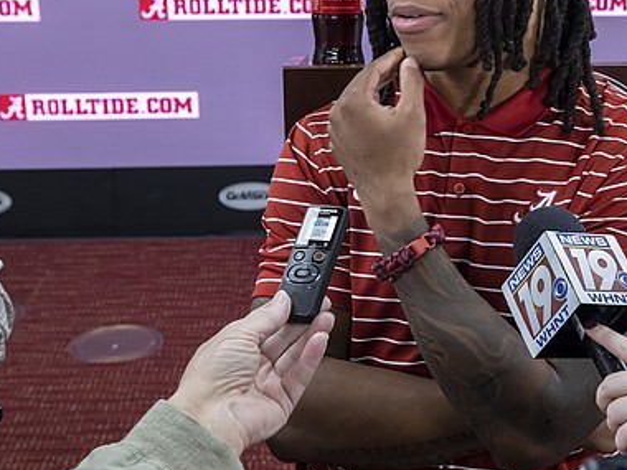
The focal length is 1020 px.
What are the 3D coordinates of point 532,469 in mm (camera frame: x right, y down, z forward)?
(221, 238, 1016)

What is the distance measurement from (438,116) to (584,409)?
1.27ft

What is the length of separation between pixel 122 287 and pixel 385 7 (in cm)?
257

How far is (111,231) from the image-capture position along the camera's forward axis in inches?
168

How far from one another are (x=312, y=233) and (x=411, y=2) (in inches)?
13.2

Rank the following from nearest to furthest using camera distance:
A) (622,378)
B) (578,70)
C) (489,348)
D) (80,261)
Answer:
(622,378)
(489,348)
(578,70)
(80,261)

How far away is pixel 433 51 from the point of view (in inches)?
46.9

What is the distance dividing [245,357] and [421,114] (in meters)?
0.33

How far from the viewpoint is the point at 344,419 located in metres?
1.08

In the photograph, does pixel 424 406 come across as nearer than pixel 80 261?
Yes

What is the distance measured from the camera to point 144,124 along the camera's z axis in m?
4.11

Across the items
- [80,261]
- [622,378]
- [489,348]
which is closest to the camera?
[622,378]

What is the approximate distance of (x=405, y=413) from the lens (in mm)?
1077

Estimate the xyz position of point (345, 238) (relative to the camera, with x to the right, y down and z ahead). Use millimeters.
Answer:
(37, 4, 1162)

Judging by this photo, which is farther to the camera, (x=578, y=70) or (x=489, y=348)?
(x=578, y=70)

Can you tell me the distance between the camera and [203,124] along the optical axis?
4107 millimetres

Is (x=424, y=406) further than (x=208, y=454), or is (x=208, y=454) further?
(x=424, y=406)

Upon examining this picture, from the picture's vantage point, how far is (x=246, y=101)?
408cm

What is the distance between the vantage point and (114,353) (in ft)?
10.6

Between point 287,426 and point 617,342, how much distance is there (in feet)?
1.45

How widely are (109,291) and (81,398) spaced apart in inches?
30.7

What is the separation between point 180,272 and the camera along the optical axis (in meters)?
3.85

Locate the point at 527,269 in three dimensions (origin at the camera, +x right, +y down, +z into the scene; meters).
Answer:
(0.19, 0.03, 0.87)
